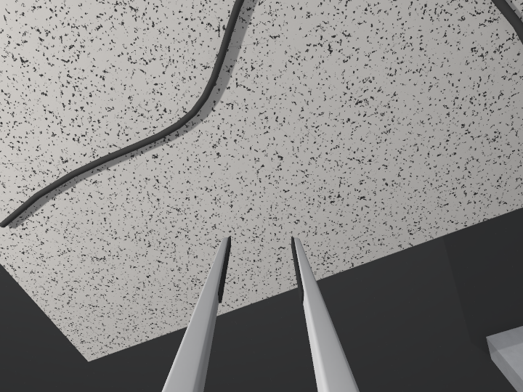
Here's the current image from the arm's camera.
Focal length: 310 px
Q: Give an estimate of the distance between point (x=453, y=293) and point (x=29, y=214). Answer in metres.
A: 1.577m
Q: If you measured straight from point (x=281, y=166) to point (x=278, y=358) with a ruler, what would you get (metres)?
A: 1.519m
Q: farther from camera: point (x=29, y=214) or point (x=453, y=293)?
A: point (x=453, y=293)
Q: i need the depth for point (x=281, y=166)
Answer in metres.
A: 0.252m
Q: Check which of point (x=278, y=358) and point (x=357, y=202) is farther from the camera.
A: point (x=278, y=358)
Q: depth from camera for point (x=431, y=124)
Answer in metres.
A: 0.238m
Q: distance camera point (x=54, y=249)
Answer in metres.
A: 0.284m
